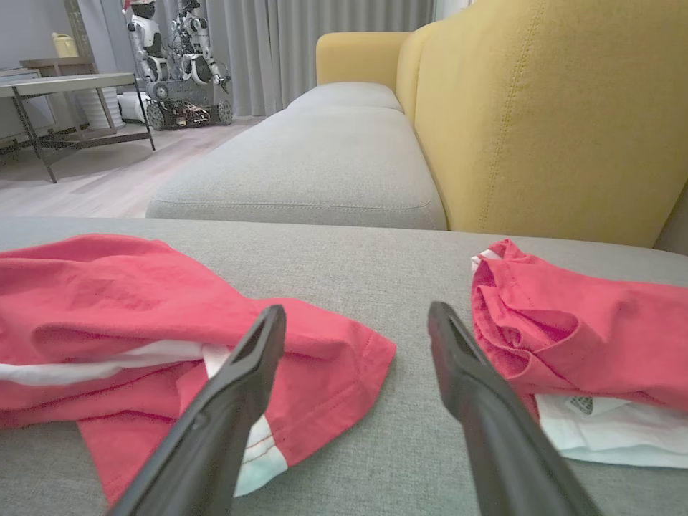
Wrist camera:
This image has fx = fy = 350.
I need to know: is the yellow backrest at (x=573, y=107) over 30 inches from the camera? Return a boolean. false
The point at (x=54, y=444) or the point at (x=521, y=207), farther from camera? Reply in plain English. The point at (x=521, y=207) lies farther out.
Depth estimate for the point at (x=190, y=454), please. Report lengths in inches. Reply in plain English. It's roughly 2.4 inches from the lens.
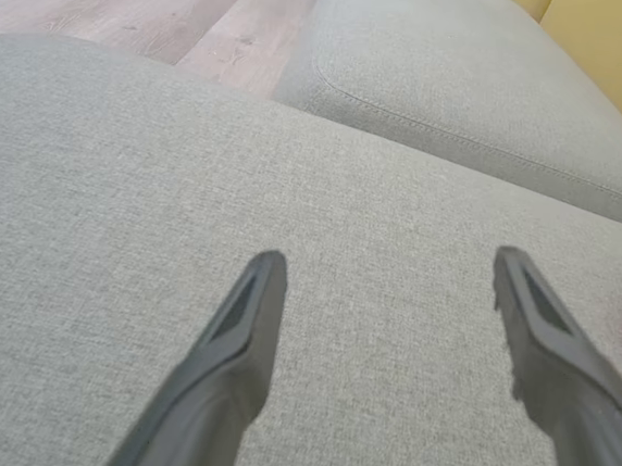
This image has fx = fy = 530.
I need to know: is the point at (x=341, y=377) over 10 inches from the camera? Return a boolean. false
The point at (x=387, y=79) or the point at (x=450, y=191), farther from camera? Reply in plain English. The point at (x=387, y=79) lies farther out.
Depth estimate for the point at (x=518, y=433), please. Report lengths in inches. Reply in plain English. It's roughly 8.4 inches from the lens.
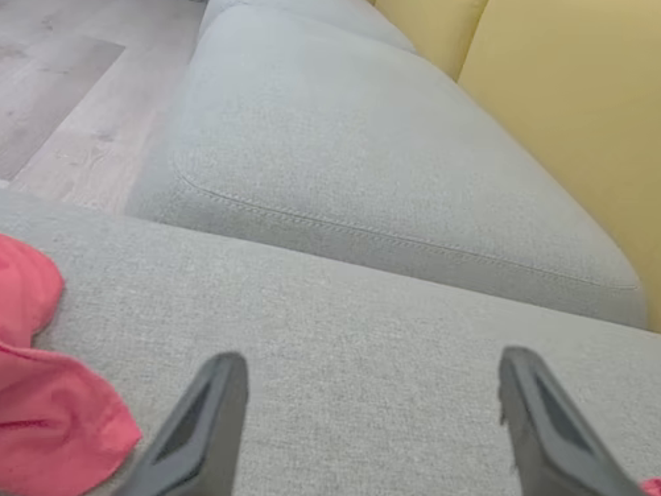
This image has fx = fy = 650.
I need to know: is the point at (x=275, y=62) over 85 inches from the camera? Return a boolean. false
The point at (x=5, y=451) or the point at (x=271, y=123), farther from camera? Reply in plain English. The point at (x=271, y=123) lies farther out.
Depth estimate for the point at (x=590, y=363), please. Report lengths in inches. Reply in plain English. It's roughly 15.5 inches from the lens.
